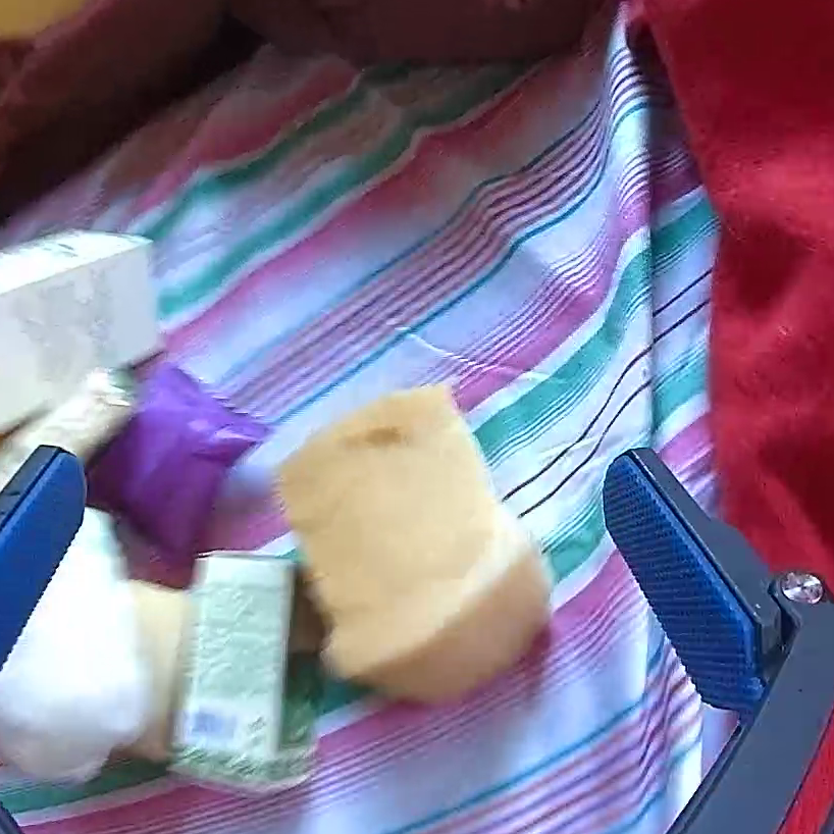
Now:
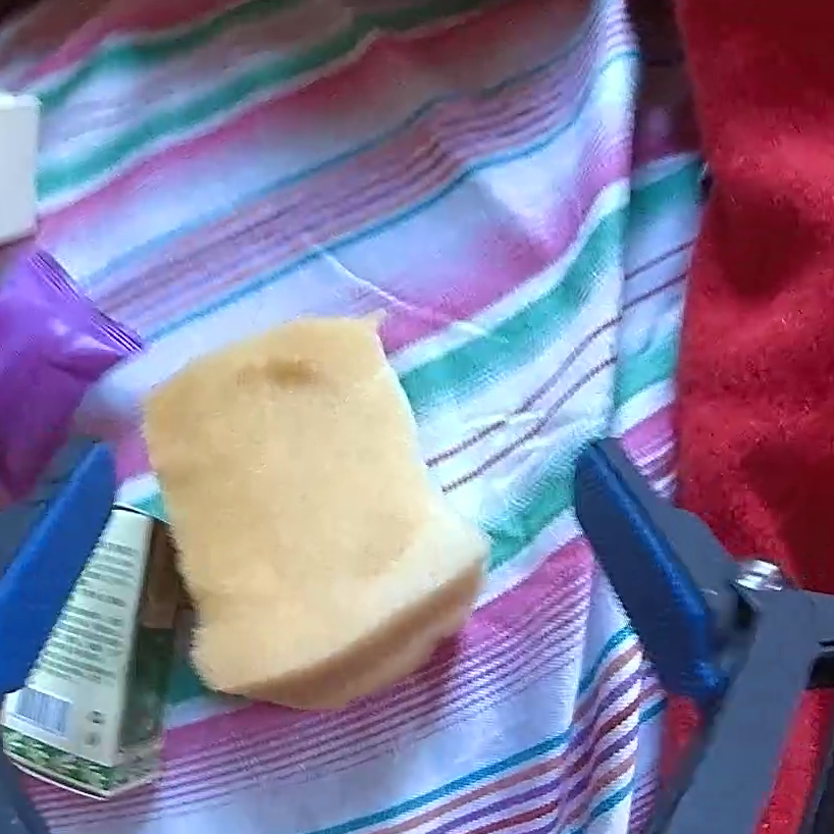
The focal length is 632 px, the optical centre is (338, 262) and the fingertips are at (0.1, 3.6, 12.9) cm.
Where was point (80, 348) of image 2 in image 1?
[218, 439]
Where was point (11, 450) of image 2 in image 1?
[170, 528]
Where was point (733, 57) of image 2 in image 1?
[714, 98]
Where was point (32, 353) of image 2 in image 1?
[179, 449]
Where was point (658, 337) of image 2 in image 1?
[692, 357]
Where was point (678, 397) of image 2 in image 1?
[712, 406]
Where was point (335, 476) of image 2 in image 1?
[423, 509]
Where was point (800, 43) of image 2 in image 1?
[767, 70]
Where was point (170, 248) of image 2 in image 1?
[282, 348]
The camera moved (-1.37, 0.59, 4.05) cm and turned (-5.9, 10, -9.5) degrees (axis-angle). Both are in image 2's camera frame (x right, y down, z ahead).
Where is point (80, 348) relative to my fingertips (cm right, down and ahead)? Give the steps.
Same point in image 1: (218, 439)
Lens distortion: too large to triangulate
Depth ≈ 17.3 cm
Right of the camera ≈ -7.6 cm
Down from the camera ≈ 2.5 cm
Offset = (right, down, depth) − fingertips = (-7.6, 2.5, 17.3) − (0.1, 3.6, 12.9) = (-7.7, -1.1, 4.4) cm
Between the fingers? no
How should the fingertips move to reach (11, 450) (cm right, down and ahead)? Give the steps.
Same point in image 1: (170, 528)
Lens distortion: too large to triangulate
Depth ≈ 16.5 cm
Right of the camera ≈ -9.8 cm
Down from the camera ≈ 5.6 cm
Offset = (right, down, depth) − fingertips = (-9.8, 5.6, 16.5) − (0.1, 3.6, 12.9) = (-9.9, 2.0, 3.6) cm
Between the fingers? no
